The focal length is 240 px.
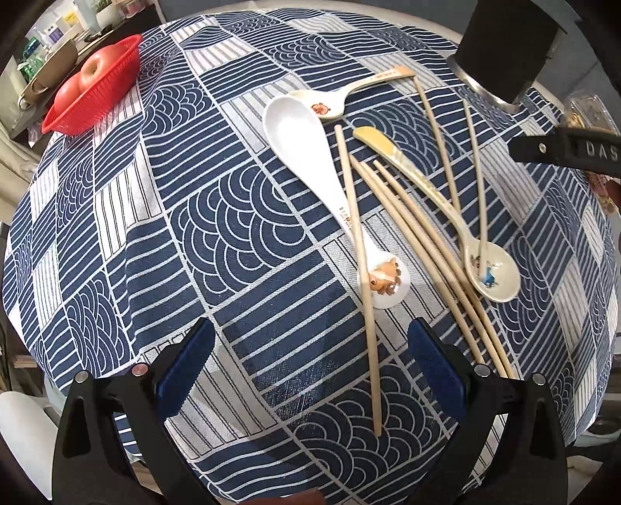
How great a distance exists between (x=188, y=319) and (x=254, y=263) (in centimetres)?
5.3

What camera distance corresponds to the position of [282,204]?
0.141 meters

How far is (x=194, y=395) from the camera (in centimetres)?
11.2

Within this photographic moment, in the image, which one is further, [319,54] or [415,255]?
[319,54]

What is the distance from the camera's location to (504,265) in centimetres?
12.2

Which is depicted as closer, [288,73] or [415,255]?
[415,255]

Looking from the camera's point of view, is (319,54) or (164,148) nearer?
(164,148)

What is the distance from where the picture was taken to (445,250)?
0.132 metres

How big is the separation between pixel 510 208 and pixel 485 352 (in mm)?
118

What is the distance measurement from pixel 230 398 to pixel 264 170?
5.57 inches

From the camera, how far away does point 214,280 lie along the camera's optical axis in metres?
0.130

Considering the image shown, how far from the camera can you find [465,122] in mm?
165

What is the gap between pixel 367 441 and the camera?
0.106 meters

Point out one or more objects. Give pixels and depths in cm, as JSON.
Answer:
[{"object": "spoons", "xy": [318, 155], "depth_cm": 13.7}, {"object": "chopstick", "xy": [359, 272], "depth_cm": 12.7}, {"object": "table", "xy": [117, 233], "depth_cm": 13.8}]

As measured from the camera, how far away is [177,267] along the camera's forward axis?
132 mm

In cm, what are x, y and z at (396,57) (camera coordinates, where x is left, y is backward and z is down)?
(-9.9, -19.0, -22.2)

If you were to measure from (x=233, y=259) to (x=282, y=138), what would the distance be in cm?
7.9

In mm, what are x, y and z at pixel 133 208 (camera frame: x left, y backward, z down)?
(131, -141, -33)
